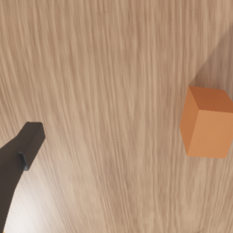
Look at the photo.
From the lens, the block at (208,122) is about 15.5 cm away.
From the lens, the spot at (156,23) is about 16.2 cm away.
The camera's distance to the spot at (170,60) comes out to 17.4 cm.
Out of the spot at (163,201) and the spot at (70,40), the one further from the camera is the spot at (163,201).
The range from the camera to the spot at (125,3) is 15.7 cm.
